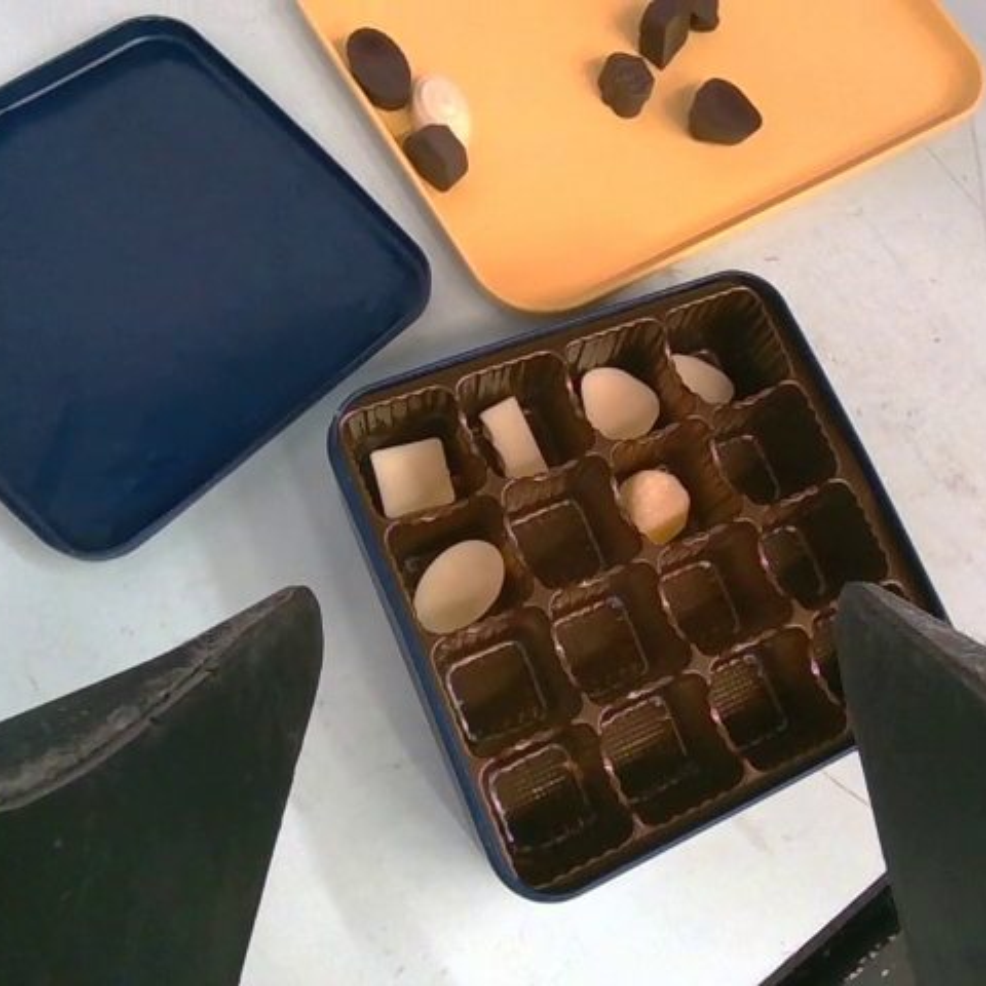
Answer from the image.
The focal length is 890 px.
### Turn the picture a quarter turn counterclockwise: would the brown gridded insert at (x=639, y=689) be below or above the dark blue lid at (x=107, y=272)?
Above

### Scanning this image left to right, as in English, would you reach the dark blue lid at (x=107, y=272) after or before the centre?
Before

